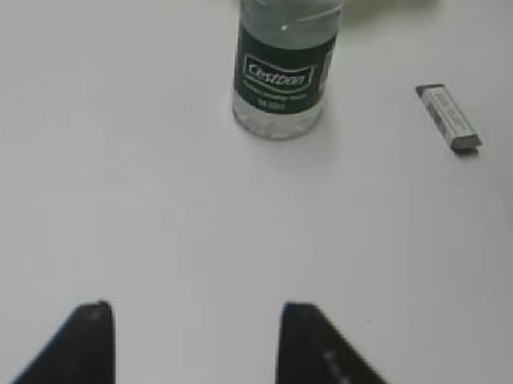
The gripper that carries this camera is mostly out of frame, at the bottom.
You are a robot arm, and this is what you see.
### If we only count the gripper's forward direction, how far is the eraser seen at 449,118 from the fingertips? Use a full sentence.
The axial distance from the jaws to the eraser seen at 449,118 is 36.0 centimetres.

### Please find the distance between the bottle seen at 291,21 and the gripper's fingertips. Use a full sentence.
The Euclidean distance from the gripper fingertips to the bottle seen at 291,21 is 31.3 centimetres.

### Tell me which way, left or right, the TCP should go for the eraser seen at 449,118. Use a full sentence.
The side of the gripper that the eraser seen at 449,118 is on is the right.

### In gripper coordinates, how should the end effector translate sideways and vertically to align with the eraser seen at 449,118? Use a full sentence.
It's 17.0 centimetres to the right and 7.1 centimetres down in the gripper's frame.

